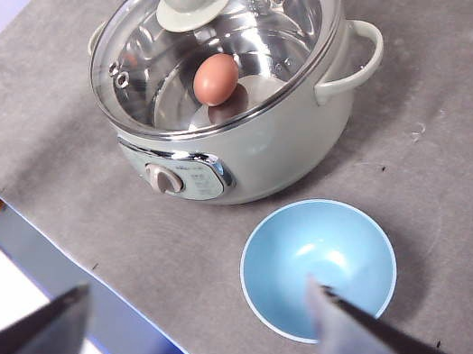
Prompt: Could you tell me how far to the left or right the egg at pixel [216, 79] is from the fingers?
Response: About 1.5 centimetres to the right.

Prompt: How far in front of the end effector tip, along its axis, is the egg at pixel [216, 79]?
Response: Around 32.0 centimetres to go.

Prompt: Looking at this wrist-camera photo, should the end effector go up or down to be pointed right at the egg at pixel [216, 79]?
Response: Up, in its own frame.

